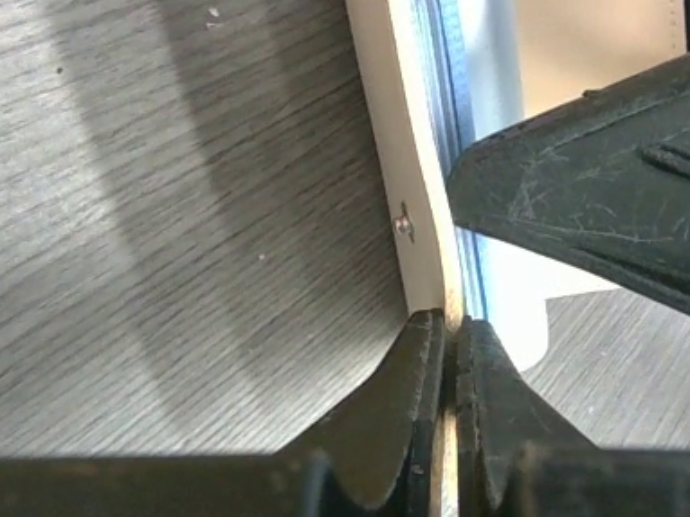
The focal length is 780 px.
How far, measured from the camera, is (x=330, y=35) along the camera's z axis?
18.4cm

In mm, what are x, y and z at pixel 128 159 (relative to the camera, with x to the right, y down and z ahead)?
(-40, -19, 153)

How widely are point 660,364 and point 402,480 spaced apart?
327 millimetres

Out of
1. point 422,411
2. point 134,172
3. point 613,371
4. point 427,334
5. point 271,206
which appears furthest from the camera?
point 613,371

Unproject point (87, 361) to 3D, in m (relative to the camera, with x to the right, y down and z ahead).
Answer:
(-0.047, 0.019, 0.153)

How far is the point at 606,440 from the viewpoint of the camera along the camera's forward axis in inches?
12.90

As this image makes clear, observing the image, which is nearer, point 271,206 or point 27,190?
point 27,190

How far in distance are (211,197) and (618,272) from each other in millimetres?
84

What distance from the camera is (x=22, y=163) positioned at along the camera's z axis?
0.14 meters

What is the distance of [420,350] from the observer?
0.391 ft

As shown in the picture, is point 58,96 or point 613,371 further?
point 613,371

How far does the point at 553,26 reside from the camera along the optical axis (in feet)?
0.58

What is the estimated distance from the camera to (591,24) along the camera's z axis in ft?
0.59

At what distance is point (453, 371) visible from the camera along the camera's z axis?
11.6cm

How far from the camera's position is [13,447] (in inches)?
5.72

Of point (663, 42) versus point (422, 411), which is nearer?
point (422, 411)

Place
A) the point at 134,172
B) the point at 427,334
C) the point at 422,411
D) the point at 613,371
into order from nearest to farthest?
the point at 422,411
the point at 427,334
the point at 134,172
the point at 613,371

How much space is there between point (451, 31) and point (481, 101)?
0.053 feet

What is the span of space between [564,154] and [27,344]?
0.10 meters

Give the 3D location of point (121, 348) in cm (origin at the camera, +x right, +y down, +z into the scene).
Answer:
(-4.2, 1.7, 15.7)

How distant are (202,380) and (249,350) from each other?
1.3cm

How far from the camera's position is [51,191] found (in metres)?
0.14

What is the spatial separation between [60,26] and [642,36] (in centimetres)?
13.0
